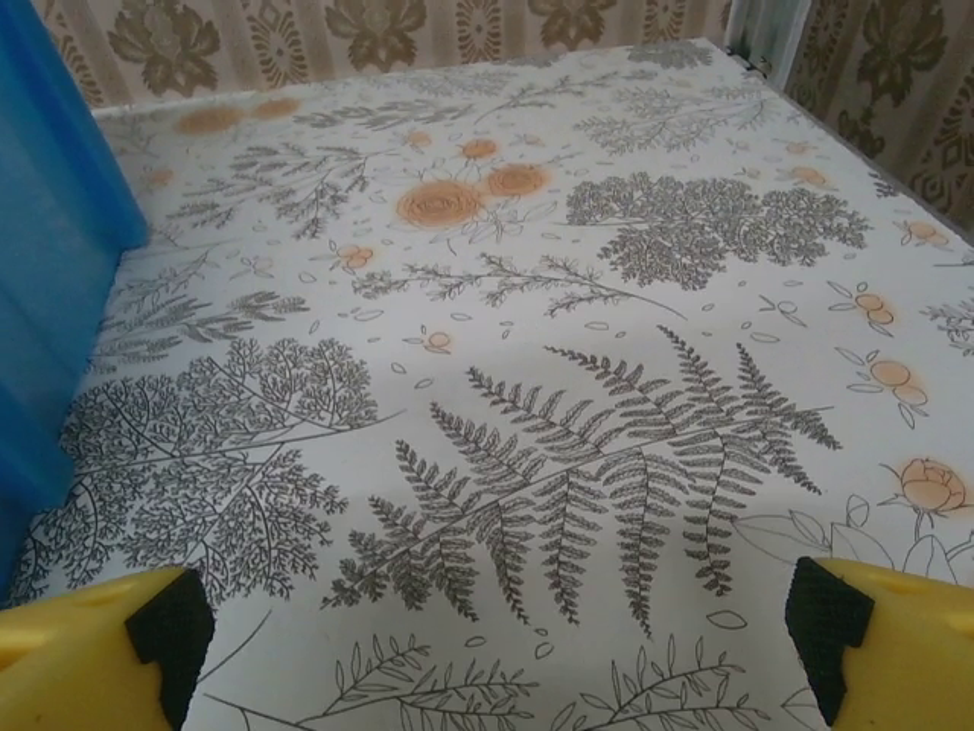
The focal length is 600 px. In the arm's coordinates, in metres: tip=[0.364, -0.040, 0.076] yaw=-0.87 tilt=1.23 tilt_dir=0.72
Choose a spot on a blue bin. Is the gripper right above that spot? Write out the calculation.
Blue bin: at (69, 212)
Spot straight below the gripper: (512, 707)
Offset right in the image ~ -0.161 m
Offset up in the image ~ 0.159 m
Image right, in the arm's axes = (cos(yaw), sin(yaw)) = (cos(-0.87), sin(-0.87)) = (0.645, -0.764)
Image up, in the arm's axes = (-sin(yaw), cos(yaw)) = (0.764, 0.645)
Move = offset right * image right + offset up * image up = -0.161 * (0.645, -0.764) + 0.159 * (0.764, 0.645) = (0.018, 0.226) m
Target = tip + move = (0.364, -0.040) + (0.018, 0.226) = (0.382, 0.186) m
Distance to move = sqrt(0.018**2 + 0.226**2) = 0.227 m
Lined up (within 0.02 m)? 0.227 >= 0.02, so no
